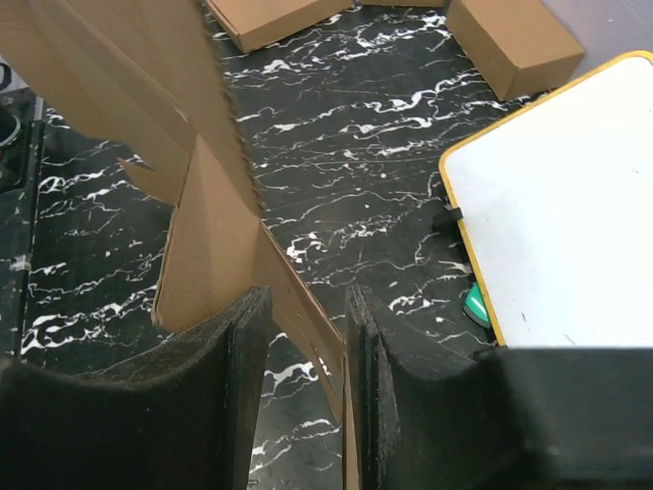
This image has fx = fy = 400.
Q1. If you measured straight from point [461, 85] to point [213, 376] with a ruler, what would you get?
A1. Somewhere around 22.5 in.

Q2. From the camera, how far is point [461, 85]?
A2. Its depth is about 21.7 in.

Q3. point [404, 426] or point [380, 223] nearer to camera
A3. Point [404, 426] is closer to the camera.

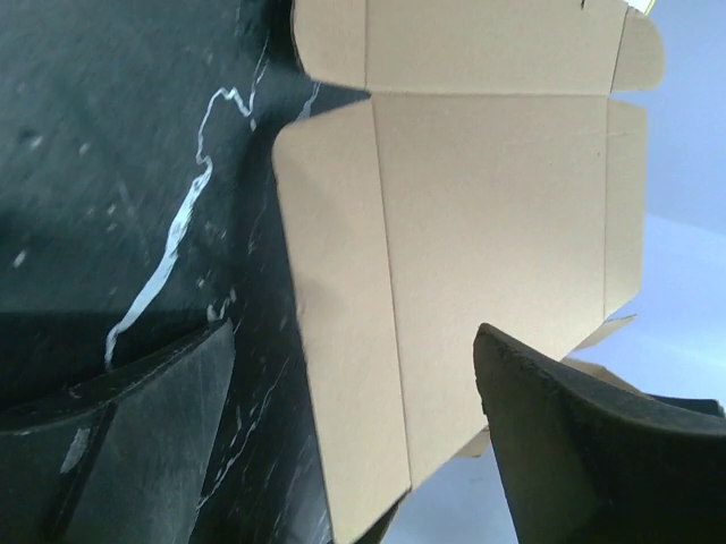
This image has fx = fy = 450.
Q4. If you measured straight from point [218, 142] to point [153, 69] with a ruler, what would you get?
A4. Somewhere around 1.1 in.

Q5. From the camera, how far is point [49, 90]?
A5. Its depth is about 2.9 in.

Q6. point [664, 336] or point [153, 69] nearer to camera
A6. Point [153, 69] is closer to the camera.

